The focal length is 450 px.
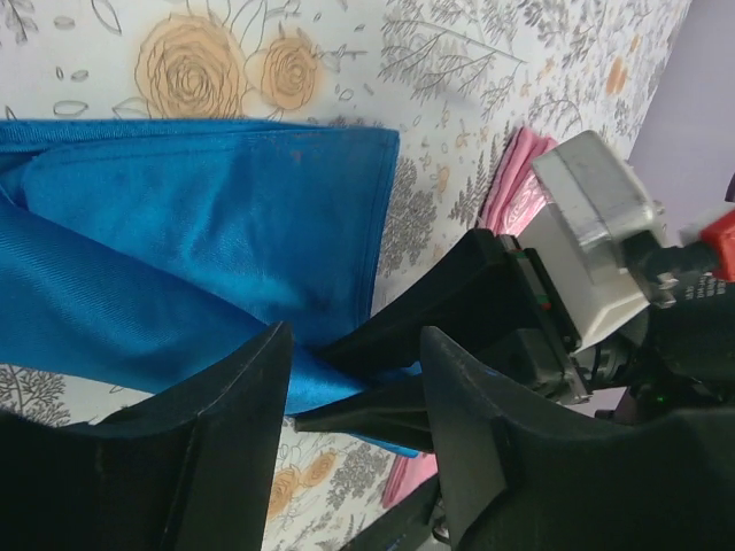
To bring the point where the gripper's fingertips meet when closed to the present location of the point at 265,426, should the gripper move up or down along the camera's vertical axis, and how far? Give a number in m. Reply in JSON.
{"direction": "down", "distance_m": 0.018}

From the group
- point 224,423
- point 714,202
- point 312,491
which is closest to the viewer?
point 224,423

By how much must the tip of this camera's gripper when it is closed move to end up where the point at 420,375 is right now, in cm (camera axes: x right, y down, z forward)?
(2.9, 2.5, 5.0)

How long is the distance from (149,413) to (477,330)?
16.6 centimetres

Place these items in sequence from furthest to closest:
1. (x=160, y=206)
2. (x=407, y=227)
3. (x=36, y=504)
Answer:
(x=407, y=227), (x=160, y=206), (x=36, y=504)

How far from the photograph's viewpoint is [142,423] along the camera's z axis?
2.68 inches

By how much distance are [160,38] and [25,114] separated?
1.74 inches

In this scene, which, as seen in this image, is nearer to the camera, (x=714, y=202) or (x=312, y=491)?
(x=312, y=491)

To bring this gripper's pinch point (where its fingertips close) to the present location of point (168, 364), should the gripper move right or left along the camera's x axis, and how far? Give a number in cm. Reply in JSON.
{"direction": "left", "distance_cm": 6.3}

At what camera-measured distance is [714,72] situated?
0.658 meters

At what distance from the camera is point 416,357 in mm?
240

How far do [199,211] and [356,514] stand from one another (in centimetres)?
32.4

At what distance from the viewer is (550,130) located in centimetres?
40.4

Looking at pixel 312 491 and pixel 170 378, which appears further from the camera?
pixel 312 491

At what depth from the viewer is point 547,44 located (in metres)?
0.335

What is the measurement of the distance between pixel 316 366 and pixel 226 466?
13.1 cm

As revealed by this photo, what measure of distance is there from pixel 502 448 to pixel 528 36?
1.068 feet

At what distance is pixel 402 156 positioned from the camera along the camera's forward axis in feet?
0.818

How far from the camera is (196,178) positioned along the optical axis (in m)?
0.160

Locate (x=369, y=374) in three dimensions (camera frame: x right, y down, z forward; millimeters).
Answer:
(6, 51, 244)

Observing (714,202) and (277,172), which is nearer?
(277,172)

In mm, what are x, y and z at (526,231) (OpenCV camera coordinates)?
(78, -22, 208)

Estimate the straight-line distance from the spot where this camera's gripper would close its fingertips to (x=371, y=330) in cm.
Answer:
7.3

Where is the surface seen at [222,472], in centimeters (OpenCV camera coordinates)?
(-2.3, 3.3, 7.6)

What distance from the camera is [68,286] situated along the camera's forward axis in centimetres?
12.7

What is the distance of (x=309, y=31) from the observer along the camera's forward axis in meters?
0.174

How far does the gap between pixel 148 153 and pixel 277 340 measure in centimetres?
7.6
